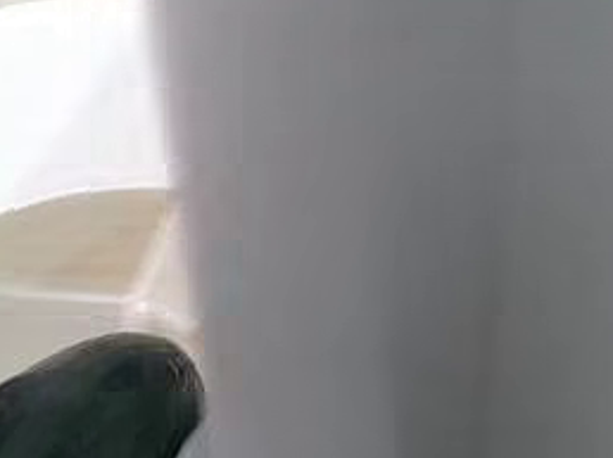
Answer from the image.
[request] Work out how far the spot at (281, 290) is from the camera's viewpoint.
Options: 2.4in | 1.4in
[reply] 2.4in
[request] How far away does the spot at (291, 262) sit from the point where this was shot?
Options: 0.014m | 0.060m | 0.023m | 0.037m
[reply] 0.060m
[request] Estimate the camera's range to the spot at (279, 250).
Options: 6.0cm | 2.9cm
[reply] 6.0cm
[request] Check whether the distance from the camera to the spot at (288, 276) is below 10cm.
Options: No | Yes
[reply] Yes
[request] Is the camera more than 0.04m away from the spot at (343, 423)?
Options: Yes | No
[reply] Yes
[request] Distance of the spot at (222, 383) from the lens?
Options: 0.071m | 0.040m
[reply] 0.071m
